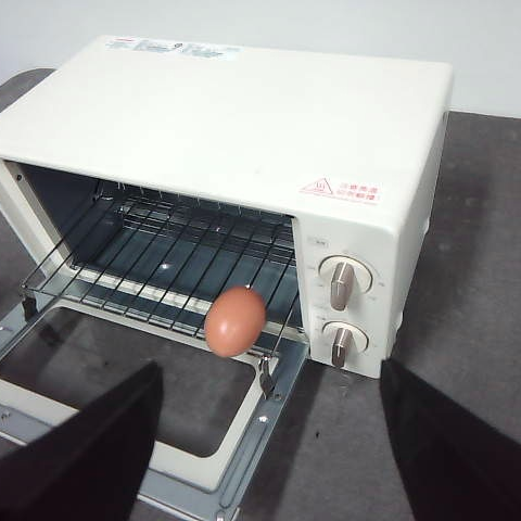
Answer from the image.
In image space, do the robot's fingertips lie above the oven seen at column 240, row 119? no
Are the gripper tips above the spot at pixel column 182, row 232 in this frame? no
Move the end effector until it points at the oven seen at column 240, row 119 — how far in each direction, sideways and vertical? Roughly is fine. left: 23 millimetres and up: 36 millimetres
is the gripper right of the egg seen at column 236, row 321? yes
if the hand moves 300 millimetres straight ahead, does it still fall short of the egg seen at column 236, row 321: no
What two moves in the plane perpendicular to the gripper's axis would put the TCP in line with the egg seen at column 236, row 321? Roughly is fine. left: 26 millimetres and down: 102 millimetres
